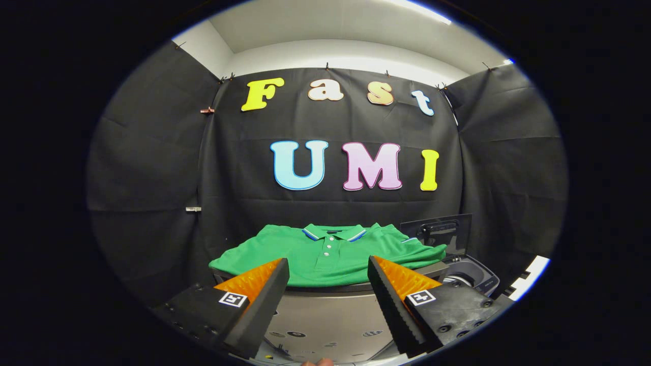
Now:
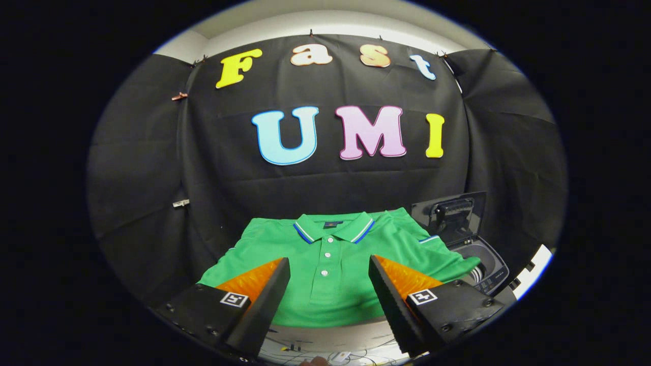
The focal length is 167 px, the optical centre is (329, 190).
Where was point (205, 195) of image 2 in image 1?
[216, 207]
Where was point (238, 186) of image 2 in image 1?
[250, 203]
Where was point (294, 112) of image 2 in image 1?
[307, 144]
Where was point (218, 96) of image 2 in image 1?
[242, 118]
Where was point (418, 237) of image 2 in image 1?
[401, 239]
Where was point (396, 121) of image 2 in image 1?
[394, 158]
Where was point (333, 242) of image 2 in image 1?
[333, 241]
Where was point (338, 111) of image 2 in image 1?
[345, 146]
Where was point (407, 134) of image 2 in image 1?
[403, 170]
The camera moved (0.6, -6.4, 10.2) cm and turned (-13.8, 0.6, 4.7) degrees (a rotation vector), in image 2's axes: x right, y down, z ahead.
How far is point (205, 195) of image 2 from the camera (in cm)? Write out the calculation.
Match in image 1: (216, 207)
Lens distortion: too large to triangulate
Depth: about 74.4 cm
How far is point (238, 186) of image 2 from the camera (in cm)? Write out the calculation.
Match in image 1: (250, 203)
Lens distortion: too large to triangulate
Depth: about 78.2 cm
